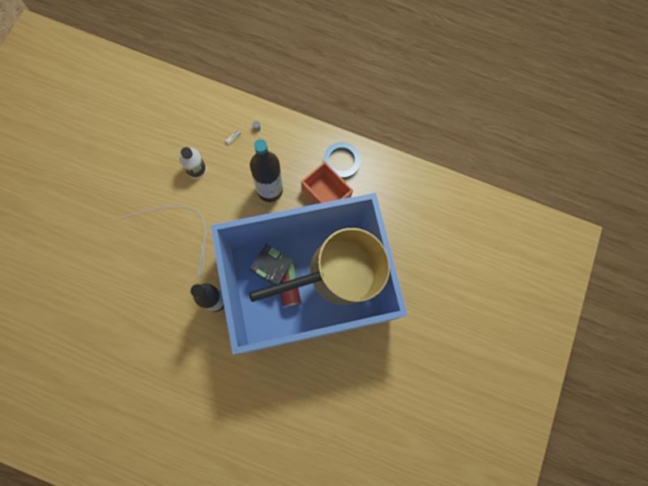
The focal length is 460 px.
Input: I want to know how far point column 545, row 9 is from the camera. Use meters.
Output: 2.36 m.
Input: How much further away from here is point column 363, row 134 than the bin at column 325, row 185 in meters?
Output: 0.82 m.
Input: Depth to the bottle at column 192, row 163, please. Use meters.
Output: 1.24 m.
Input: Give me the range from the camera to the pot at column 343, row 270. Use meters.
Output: 1.14 m.
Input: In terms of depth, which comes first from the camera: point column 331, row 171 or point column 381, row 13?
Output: Point column 331, row 171.
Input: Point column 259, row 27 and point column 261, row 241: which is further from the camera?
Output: Point column 259, row 27.
